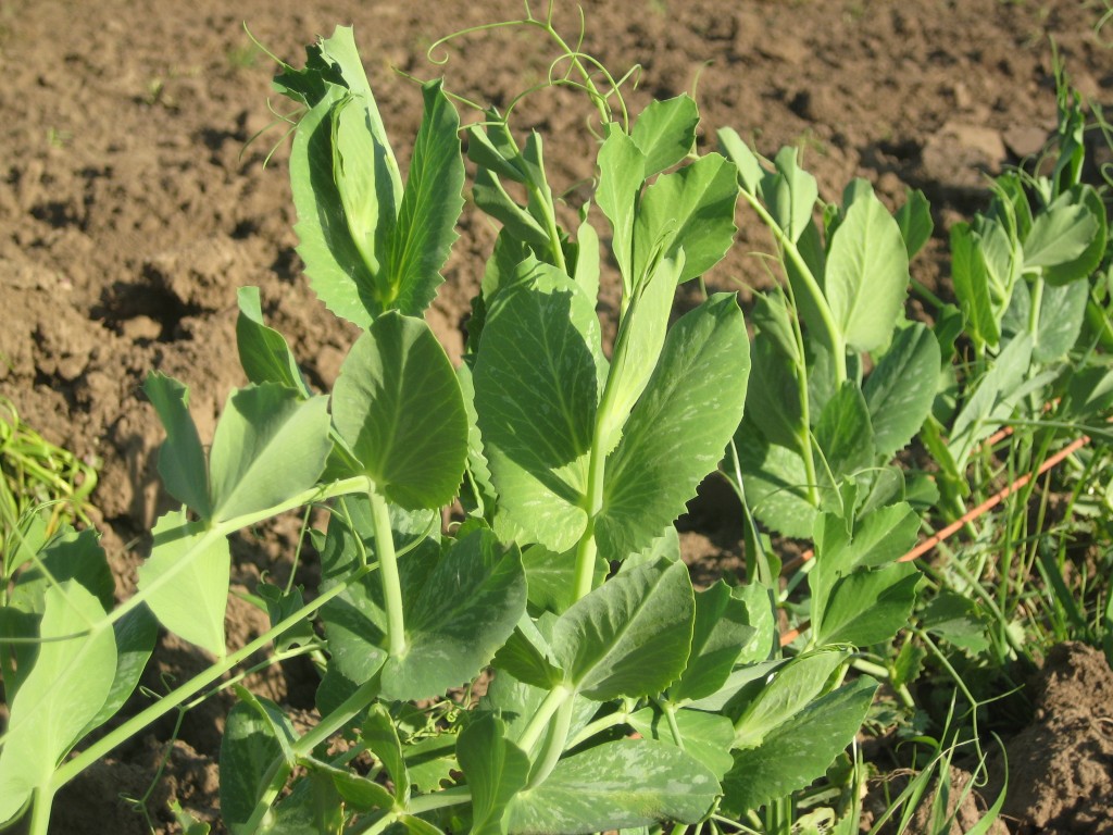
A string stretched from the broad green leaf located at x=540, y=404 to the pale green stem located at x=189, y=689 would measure 12 cm.
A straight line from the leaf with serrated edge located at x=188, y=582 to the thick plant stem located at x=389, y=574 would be 5 cm long.
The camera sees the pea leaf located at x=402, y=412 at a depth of 43 cm.
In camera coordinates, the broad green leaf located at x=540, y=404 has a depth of 47 cm.
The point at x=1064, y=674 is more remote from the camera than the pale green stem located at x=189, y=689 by 20 cm.
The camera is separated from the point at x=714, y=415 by 46 cm.
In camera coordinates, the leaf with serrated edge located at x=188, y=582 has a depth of 45 cm.
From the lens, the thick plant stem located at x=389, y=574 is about 45 cm away.
